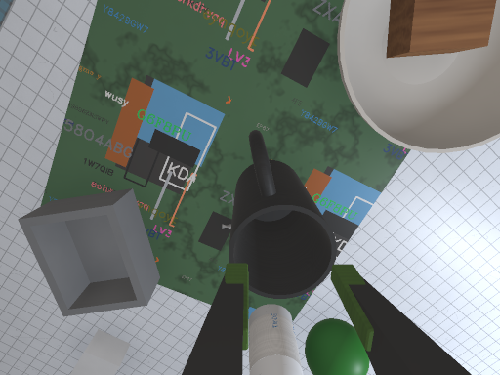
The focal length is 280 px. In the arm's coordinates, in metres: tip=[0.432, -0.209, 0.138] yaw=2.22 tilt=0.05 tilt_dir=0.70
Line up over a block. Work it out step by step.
Block: pixel (437, 26)
Spot straight below the gripper: (265, 170)
Gap right in the picture ≈ 0.113 m
Gap up in the picture ≈ 0.115 m
Picture right, in the arm's axes = (cos(yaw), sin(yaw)) = (cos(2.22), sin(2.22)) = (-0.605, 0.797)
Picture up, in the arm's axes = (-sin(yaw), cos(yaw)) = (-0.797, -0.605)
Move = gap right × picture right + gap up × picture up = 0.113 × (-0.605, 0.797) + 0.115 × (-0.797, -0.605) = (-0.160, 0.020) m
New position = tip + move = (0.432, -0.209) + (-0.160, 0.020) = (0.272, -0.189) m
Length of the move = √((-0.160)² + 0.020²) = 0.161 m
Lined up before moving (within 0.02 m)? 0.161 ≥ 0.02, so no
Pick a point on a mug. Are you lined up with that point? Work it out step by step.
Mug: pixel (278, 236)
Spot straight below the gripper: (265, 170)
Gap right in the picture ≈ 0.012 m
Gap up in the picture ≈ -0.052 m
Picture right, in the arm's axes = (cos(yaw), sin(yaw)) = (cos(2.22), sin(2.22)) = (-0.605, 0.797)
Picture up, in the arm's axes = (-sin(yaw), cos(yaw)) = (-0.797, -0.605)
Move = gap right × picture right + gap up × picture up = 0.012 × (-0.605, 0.797) + (-0.052) × (-0.797, -0.605) = (0.034, 0.041) m
New position = tip + move = (0.432, -0.209) + (0.034, 0.041) = (0.466, -0.168) m
Length of the move = √(0.034² + 0.041²) = 0.053 m
Lined up (within 0.02 m)? 0.053 ≥ 0.02, so no
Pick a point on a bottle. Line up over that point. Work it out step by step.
Bottle: pixel (272, 342)
Spot straight below the gripper: (265, 170)
Gap right in the picture ≈ 0.010 m
Gap up in the picture ≈ -0.158 m
Picture right, in the arm's axes = (cos(yaw), sin(yaw)) = (cos(2.22), sin(2.22)) = (-0.605, 0.797)
Picture up, in the arm's axes = (-sin(yaw), cos(yaw)) = (-0.797, -0.605)
Move = gap right × picture right + gap up × picture up = 0.010 × (-0.605, 0.797) + (-0.158) × (-0.797, -0.605) = (0.120, 0.104) m
New position = tip + move = (0.432, -0.209) + (0.120, 0.104) = (0.552, -0.105) m
Length of the move = √(0.120² + 0.104²) = 0.159 m
Lined up before moving (within 0.02 m)? 0.159 ≥ 0.02, so no
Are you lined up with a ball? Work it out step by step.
Ball: pixel (335, 350)
Spot straight below the gripper: (265, 170)
Gap right in the picture ≈ 0.072 m
Gap up in the picture ≈ -0.169 m
Picture right, in the arm's axes = (cos(yaw), sin(yaw)) = (cos(2.22), sin(2.22)) = (-0.605, 0.797)
Picture up, in the arm's axes = (-sin(yaw), cos(yaw)) = (-0.797, -0.605)
Move = gap right × picture right + gap up × picture up = 0.072 × (-0.605, 0.797) + (-0.169) × (-0.797, -0.605) = (0.091, 0.160) m
New position = tip + move = (0.432, -0.209) + (0.091, 0.160) = (0.523, -0.049) m
Length of the move = √(0.091² + 0.160²) = 0.184 m
Lined up (within 0.02 m)? 0.184 ≥ 0.02, so no
